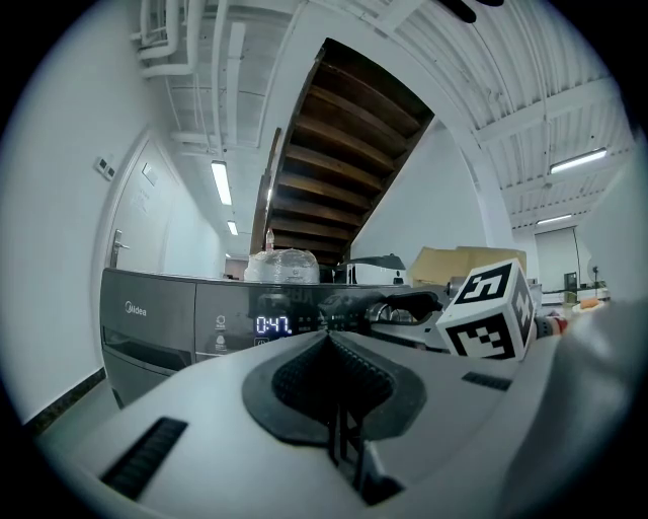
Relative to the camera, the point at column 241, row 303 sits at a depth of 0.6 ft.
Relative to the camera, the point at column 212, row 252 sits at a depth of 11.1 ft.
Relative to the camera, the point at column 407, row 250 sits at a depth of 4.9 ft.
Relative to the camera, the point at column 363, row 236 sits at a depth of 7.0 ft.
